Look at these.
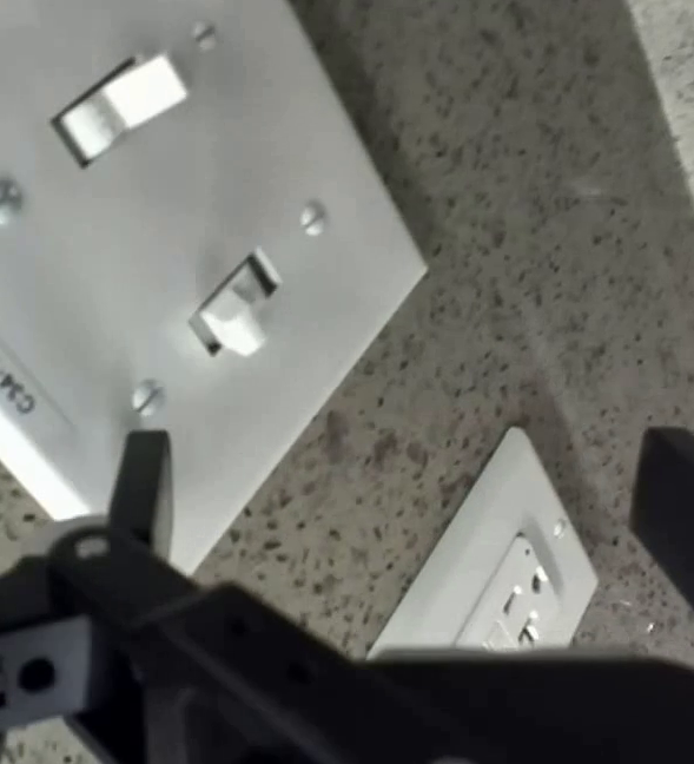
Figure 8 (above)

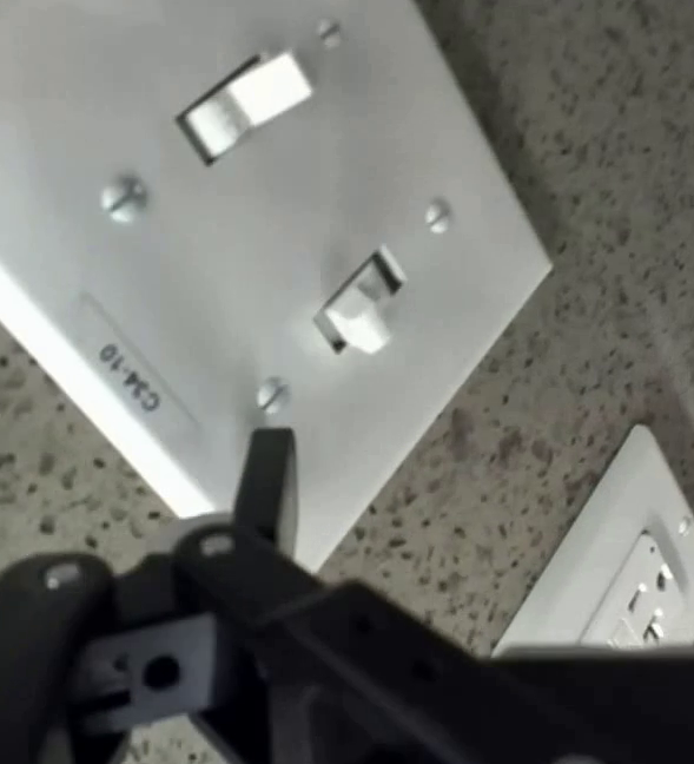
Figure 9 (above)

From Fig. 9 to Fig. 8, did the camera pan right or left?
right

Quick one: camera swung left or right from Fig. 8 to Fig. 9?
left

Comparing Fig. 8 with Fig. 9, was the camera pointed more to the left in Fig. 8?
no

